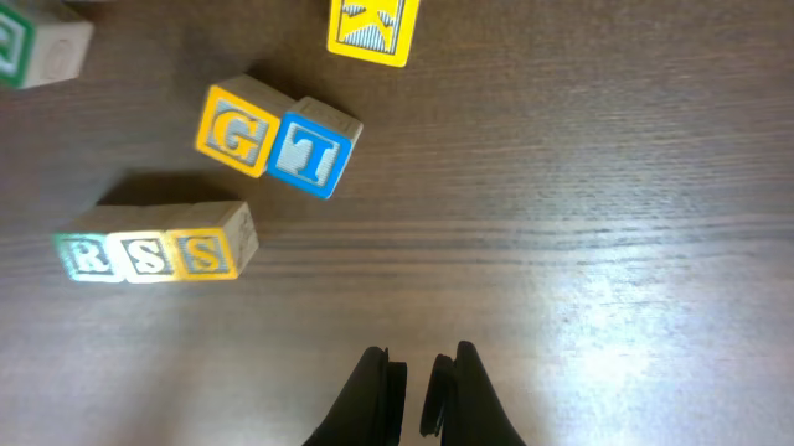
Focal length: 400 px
In the image, should the yellow cube seen at 374,24 move up or down to reach the blue-faced cube seen at 318,131? down
Seen from the wrist camera, is moving the blue-faced cube seen at 318,131 toward the green-faced cube seen at 45,32 a move to the right or to the left? left
In the picture, would the yellow cube seen at 374,24 be moved right or left to get to the green-faced cube seen at 45,32? left
With the gripper fingers opening to 18 millimeters, is the blue-faced cube seen at 318,131 too wide to fit between them? Yes
which way does the green-faced cube seen at 45,32 move in the image to get to the blue-faced cube seen at 318,131, up or down? down
